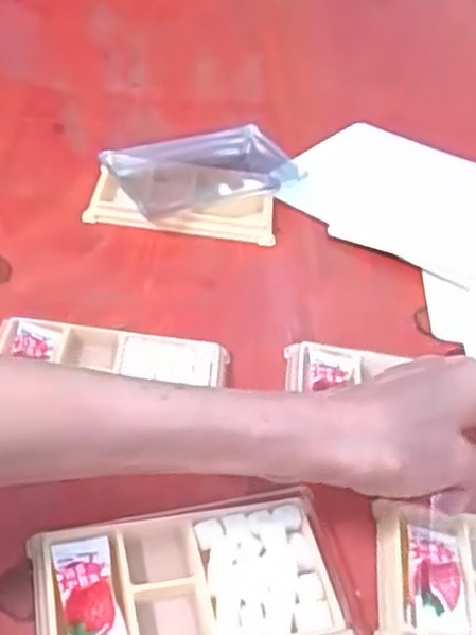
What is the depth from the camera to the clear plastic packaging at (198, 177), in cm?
59.3
